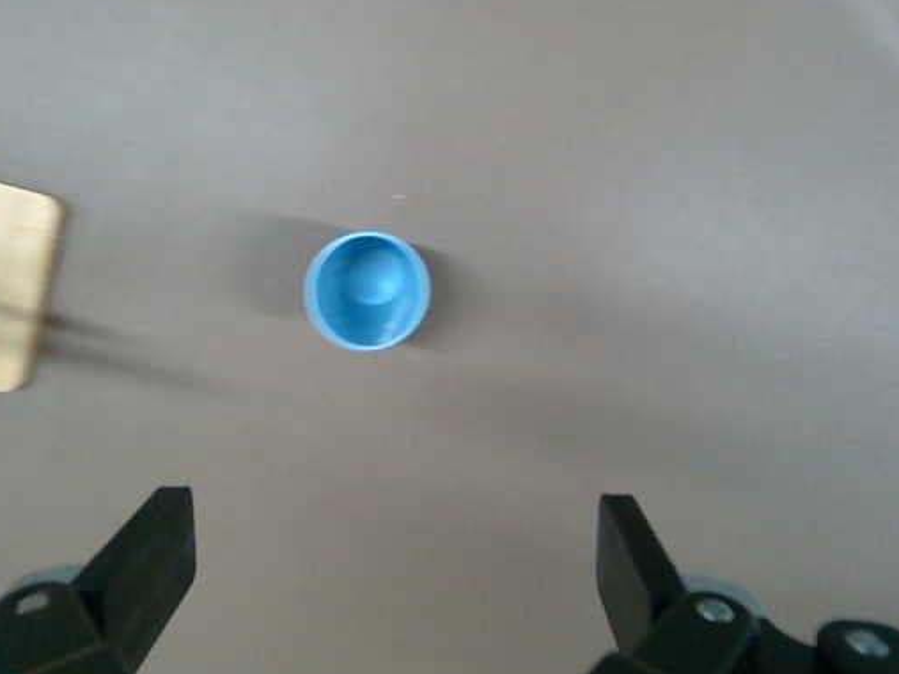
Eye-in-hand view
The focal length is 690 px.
[request] So how far away from us is the light-blue cup near (369,281) in this picture? A rough figure will do. Spell it out.
[reply] fifty-five centimetres
[request] The light-blue cup near (369,281) is on the left or the right of the end effector?
[reply] left
